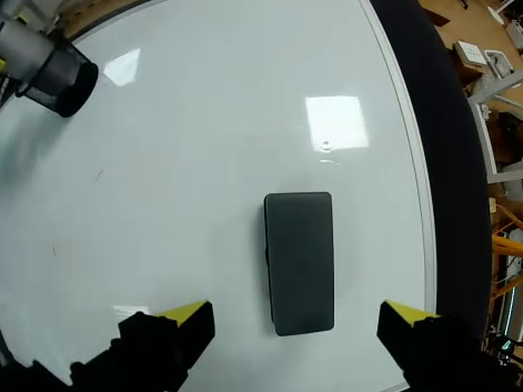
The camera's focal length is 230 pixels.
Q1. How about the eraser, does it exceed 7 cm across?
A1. Nope.

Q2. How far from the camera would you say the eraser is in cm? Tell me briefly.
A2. Looks like 16 cm.

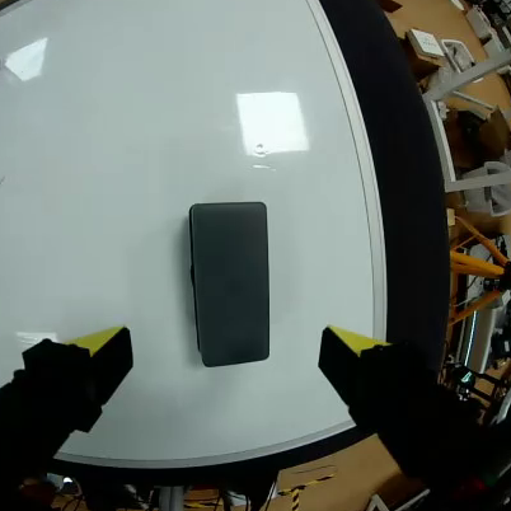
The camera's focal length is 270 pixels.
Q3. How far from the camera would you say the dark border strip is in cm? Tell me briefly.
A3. Looks like 22 cm.

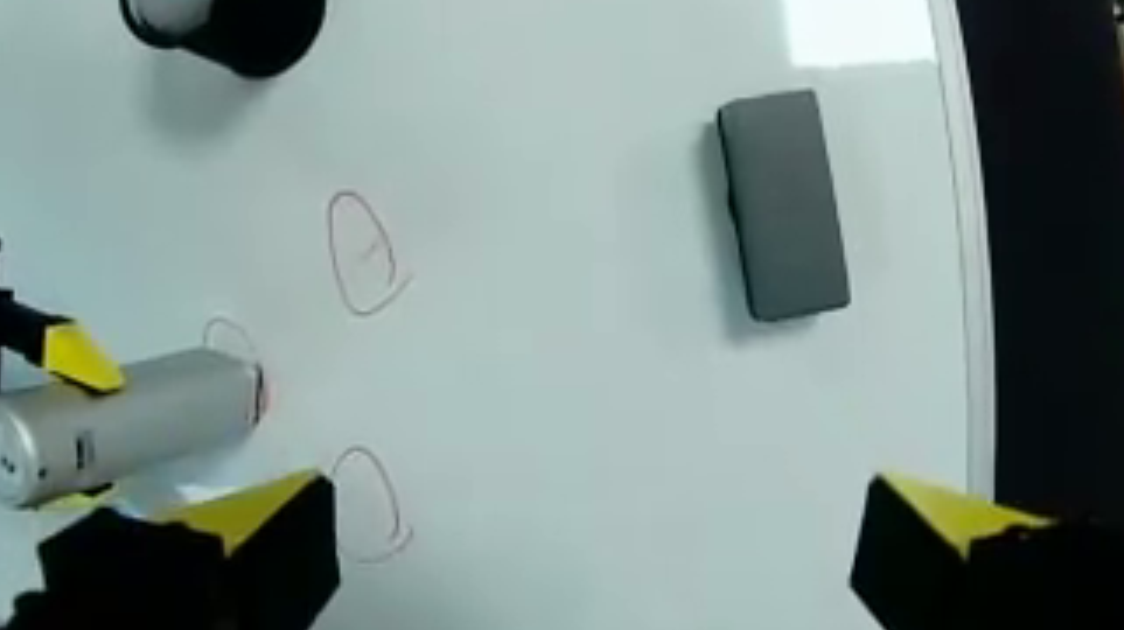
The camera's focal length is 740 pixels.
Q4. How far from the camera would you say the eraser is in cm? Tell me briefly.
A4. Looks like 35 cm.

